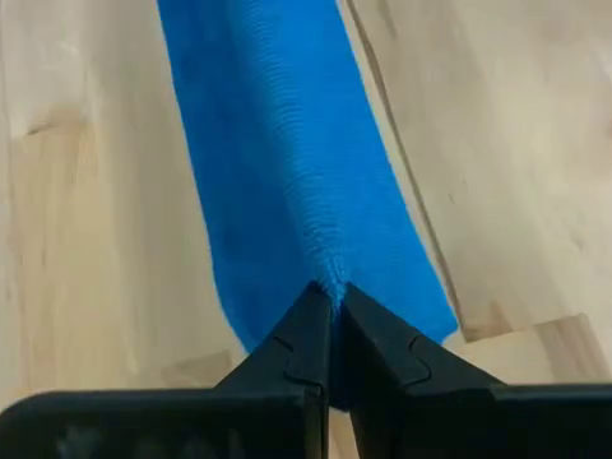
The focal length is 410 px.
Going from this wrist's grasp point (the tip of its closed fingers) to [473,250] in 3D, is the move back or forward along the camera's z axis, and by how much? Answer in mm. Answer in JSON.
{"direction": "forward", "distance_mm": 51}

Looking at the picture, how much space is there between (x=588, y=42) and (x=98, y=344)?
240 millimetres

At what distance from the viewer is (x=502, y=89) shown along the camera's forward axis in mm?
172

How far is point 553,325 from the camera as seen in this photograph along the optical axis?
0.495ft

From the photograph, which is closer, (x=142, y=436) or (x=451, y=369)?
(x=142, y=436)

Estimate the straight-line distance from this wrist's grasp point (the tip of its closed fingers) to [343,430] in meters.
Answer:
0.071

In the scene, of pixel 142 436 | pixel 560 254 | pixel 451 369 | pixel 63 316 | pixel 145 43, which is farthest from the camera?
pixel 145 43

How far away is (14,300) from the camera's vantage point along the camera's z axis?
181 millimetres

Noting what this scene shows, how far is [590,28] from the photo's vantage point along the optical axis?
17.2 cm

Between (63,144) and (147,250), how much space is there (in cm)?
7.1

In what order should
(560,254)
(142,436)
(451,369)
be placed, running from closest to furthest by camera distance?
(142,436)
(451,369)
(560,254)

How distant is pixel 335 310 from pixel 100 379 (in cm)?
12.9

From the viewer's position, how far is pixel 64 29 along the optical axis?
209mm

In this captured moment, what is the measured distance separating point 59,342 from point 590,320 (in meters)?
0.210

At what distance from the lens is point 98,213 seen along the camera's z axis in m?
0.185

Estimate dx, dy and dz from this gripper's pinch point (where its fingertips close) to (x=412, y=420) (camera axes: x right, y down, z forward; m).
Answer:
(0.006, 0.009, -0.051)

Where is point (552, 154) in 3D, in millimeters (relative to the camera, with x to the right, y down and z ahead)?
(97, -29, 164)

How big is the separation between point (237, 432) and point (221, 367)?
0.137 meters

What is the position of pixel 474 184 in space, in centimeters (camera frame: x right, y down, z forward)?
(6.7, -1.8, 16.5)

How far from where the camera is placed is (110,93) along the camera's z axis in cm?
19.7

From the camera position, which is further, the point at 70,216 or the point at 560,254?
the point at 70,216

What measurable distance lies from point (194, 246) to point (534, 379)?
140 mm

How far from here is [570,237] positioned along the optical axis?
6.15 inches

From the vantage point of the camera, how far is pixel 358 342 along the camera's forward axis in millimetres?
82

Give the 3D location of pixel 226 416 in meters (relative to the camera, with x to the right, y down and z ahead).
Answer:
(-0.007, 0.016, 0.034)

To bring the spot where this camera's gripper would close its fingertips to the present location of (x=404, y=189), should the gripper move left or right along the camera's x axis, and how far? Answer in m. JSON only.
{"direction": "right", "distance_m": 0.031}

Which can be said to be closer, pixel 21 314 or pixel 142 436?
pixel 142 436
